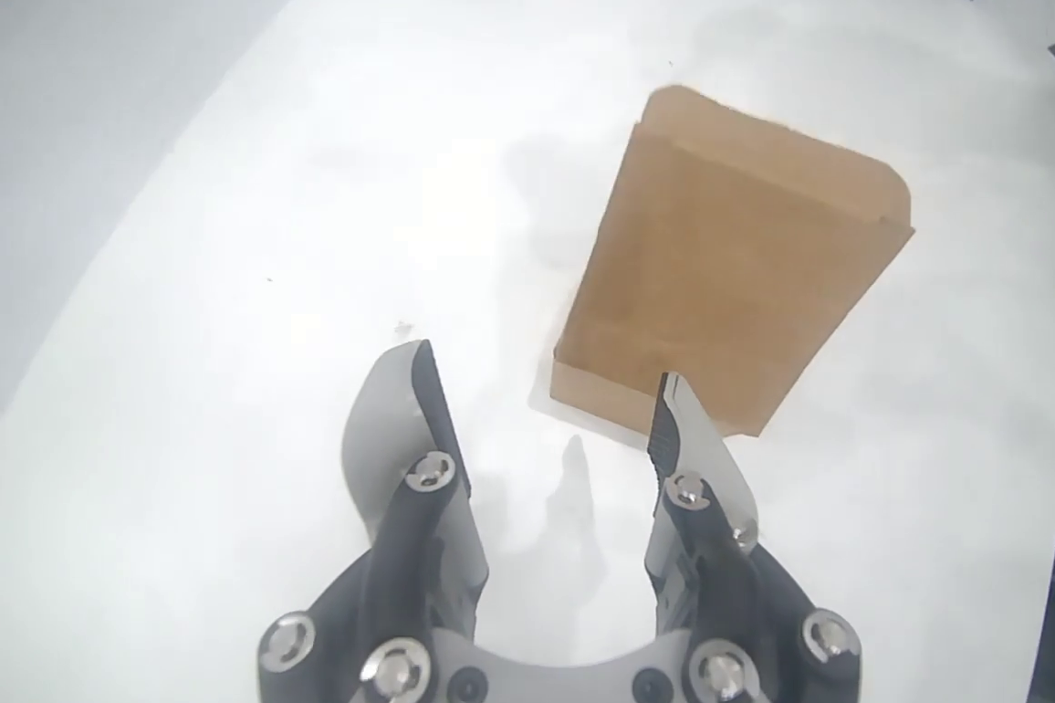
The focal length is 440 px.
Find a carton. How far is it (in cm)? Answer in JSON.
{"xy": [739, 268], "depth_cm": 13.0}
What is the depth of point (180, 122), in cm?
25.4
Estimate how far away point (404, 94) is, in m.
0.269
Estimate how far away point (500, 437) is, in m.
0.232
